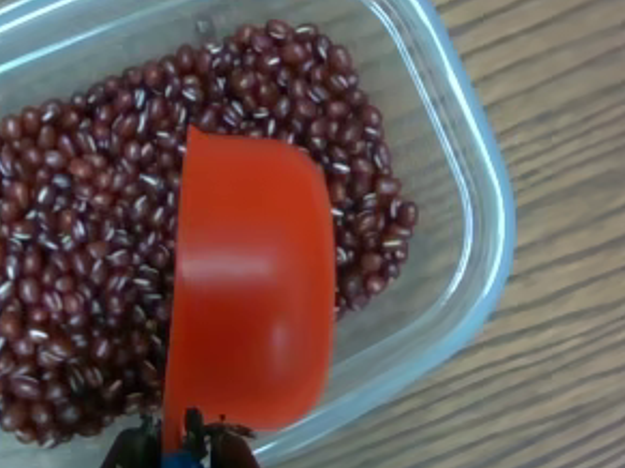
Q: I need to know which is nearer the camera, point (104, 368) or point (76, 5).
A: point (76, 5)
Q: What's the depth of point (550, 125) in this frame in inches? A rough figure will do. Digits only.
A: 10
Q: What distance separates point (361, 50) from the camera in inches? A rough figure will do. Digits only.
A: 8
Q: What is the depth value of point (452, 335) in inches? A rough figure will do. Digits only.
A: 7
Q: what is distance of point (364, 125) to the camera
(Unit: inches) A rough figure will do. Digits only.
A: 8
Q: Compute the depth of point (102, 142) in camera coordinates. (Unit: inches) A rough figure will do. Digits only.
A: 8
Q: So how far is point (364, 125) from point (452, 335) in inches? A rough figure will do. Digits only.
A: 3
